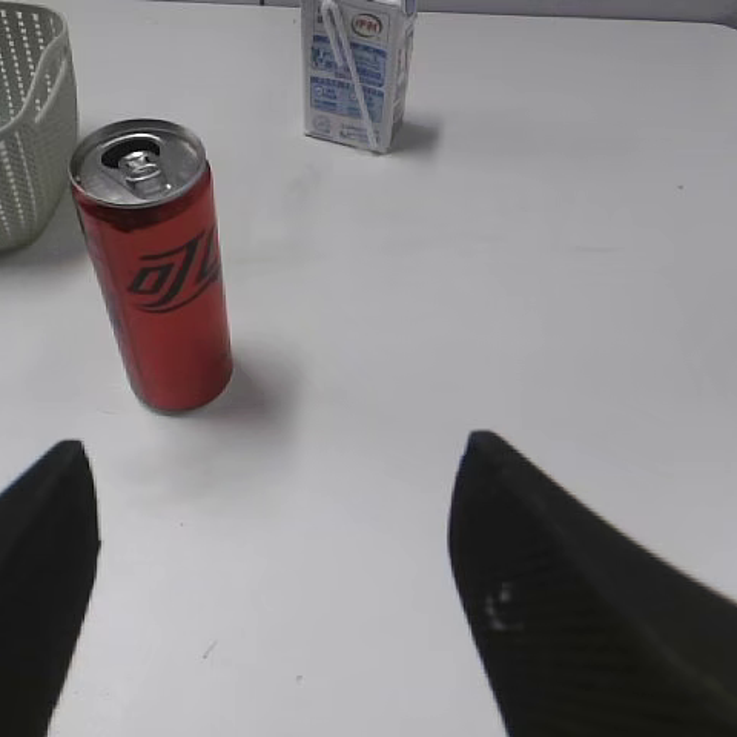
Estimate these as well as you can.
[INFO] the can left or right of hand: left
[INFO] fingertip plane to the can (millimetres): 195
